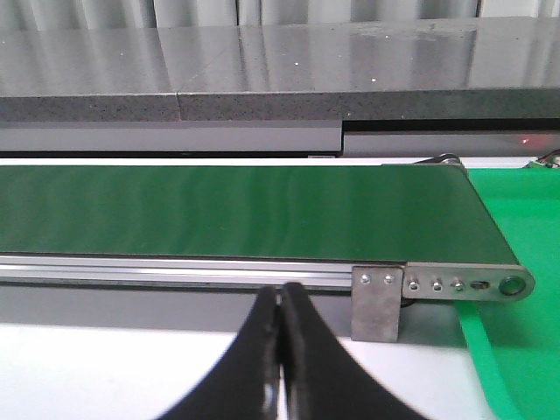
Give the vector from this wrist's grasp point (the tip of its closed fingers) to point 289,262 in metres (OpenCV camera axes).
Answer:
(0.003, 0.012, 0.182)

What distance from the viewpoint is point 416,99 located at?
545mm

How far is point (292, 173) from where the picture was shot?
1.356 ft

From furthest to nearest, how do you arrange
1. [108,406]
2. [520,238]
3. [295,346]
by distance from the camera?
[520,238], [108,406], [295,346]

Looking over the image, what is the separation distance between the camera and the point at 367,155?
609 millimetres

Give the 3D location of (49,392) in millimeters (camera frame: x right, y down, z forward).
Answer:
(-162, 132, 299)

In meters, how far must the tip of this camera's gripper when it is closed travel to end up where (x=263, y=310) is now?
0.022

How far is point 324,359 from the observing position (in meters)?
0.078

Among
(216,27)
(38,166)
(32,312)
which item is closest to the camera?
(32,312)

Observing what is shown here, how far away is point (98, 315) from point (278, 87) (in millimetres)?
361

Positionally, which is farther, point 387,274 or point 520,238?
point 520,238

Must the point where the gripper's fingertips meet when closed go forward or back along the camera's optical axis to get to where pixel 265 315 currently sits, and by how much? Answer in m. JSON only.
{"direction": "back", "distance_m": 0.023}

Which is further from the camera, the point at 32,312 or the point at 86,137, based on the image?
the point at 86,137

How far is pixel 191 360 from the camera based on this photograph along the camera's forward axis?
1.039 ft

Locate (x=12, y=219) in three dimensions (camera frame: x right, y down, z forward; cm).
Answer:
(-23.3, 1.6, 37.2)

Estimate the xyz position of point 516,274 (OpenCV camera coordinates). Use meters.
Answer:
(0.150, 0.047, 0.278)

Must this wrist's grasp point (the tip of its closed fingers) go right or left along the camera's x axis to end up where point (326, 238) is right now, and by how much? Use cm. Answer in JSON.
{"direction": "right", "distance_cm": 3.2}

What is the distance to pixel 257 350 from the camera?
0.267ft

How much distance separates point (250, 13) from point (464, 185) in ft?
2.590

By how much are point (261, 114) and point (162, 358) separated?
0.354 m

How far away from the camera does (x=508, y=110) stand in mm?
538

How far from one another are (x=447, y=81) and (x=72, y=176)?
0.468m

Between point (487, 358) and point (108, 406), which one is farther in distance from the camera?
point (108, 406)

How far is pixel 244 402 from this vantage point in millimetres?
65

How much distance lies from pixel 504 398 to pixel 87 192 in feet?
1.210

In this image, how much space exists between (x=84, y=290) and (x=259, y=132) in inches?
12.30

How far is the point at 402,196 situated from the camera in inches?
14.41
